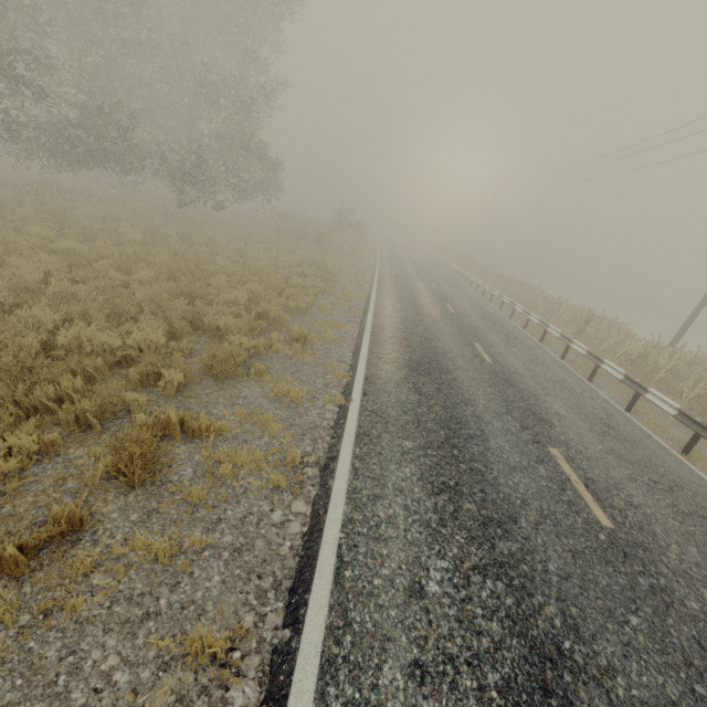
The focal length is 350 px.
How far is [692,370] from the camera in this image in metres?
12.3

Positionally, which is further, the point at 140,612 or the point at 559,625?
the point at 559,625

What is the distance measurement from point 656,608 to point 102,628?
519 cm

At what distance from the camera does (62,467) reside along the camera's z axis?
12.5ft

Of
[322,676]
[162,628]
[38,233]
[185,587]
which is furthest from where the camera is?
[38,233]

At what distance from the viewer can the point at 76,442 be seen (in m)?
4.17

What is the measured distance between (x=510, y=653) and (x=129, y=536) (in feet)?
11.5

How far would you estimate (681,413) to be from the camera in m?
8.25

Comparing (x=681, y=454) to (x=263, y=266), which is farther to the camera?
(x=263, y=266)

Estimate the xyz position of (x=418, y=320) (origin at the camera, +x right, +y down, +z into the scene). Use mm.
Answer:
(2332, -1176, 12758)

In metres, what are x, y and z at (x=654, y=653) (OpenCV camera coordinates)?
(2.75, 2.74, 3.23)

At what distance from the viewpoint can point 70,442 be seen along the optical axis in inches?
163

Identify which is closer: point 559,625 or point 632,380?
point 559,625

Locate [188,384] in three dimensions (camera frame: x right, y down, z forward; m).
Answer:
(-2.72, 0.52, 5.83)

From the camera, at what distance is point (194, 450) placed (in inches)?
178

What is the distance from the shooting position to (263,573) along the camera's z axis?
3.25 meters

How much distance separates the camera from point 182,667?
2.53 meters

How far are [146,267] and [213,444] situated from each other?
7.92m

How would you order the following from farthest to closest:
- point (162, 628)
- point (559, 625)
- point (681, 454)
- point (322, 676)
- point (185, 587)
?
point (681, 454), point (559, 625), point (185, 587), point (162, 628), point (322, 676)

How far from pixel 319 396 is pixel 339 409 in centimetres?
56

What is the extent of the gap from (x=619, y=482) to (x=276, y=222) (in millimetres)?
27779

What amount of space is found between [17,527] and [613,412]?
37.7 feet

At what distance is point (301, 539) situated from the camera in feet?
12.1
